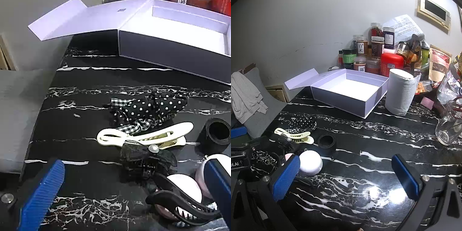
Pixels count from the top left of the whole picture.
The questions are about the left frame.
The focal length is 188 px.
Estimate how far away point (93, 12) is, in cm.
43.8
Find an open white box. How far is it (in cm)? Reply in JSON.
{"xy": [189, 38], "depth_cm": 41.7}
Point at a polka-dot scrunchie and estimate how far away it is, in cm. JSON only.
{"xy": [153, 106], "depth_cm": 26.7}
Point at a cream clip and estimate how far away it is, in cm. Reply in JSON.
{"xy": [147, 137], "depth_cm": 22.0}
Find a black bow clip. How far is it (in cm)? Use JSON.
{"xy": [144, 157], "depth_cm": 19.3}
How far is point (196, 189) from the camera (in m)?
0.176
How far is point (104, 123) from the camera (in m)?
0.262
